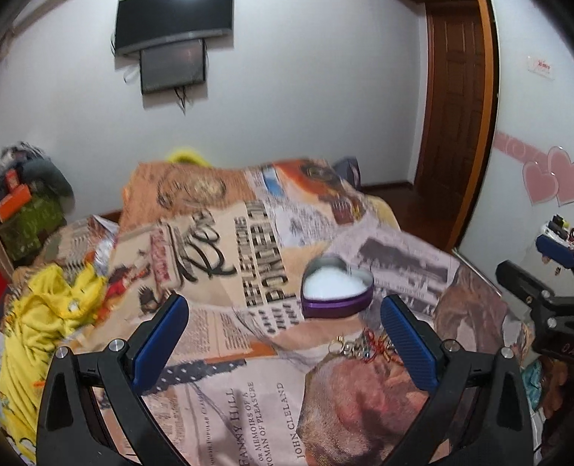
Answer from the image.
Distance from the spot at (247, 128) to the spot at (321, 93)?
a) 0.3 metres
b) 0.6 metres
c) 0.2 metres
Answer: b
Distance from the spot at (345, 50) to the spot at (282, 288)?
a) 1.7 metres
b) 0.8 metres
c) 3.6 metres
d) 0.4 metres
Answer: a
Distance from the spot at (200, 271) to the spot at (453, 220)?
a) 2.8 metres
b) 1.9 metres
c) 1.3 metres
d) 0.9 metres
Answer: b
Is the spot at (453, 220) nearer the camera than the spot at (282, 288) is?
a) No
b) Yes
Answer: a
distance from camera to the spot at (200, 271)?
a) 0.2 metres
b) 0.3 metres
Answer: b
